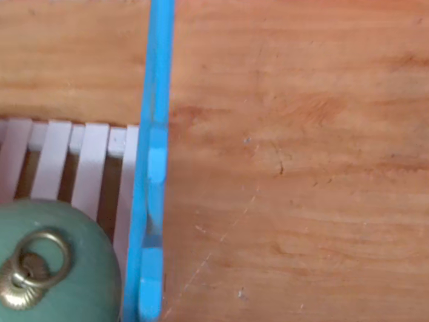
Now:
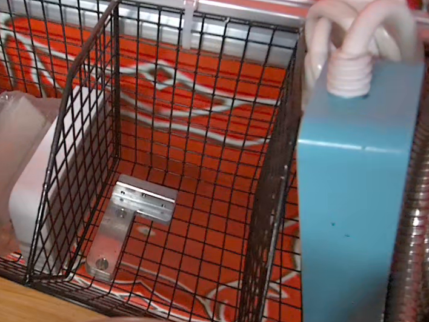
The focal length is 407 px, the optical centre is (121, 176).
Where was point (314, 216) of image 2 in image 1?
out of view
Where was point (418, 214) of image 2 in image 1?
out of view
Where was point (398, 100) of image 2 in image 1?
out of view
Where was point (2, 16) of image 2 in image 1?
out of view
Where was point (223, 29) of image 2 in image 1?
out of view
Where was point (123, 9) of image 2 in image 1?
out of view
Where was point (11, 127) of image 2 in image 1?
out of view
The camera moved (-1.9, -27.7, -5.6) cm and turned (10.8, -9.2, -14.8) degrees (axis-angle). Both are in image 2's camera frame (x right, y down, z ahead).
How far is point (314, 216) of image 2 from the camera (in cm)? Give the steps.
Same point in image 1: out of view, so can't triangulate
Depth by eye: about 14.8 cm
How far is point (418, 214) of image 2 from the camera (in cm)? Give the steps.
Same point in image 1: out of view, so can't triangulate
Depth by eye: about 14.8 cm
